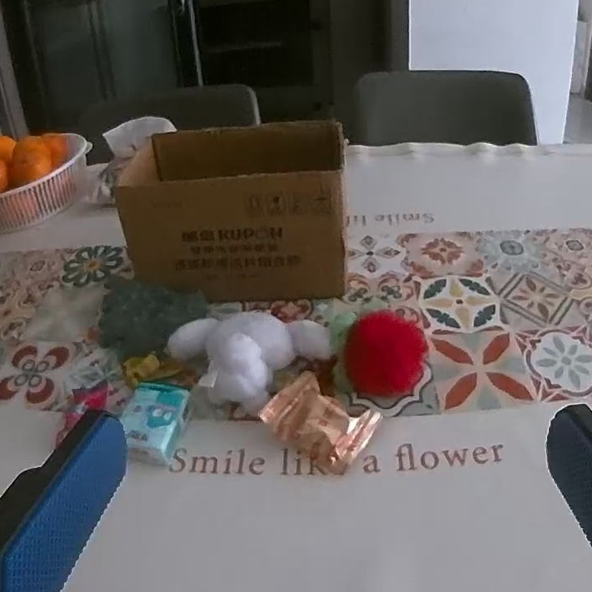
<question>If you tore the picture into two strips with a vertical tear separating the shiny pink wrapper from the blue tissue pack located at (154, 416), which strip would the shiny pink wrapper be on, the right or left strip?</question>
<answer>Right</answer>
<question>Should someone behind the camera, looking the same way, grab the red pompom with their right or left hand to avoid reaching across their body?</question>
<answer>Right</answer>
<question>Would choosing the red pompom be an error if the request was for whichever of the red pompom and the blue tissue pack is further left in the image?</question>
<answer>Yes</answer>
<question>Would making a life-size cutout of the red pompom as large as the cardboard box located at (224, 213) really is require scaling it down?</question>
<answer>No</answer>
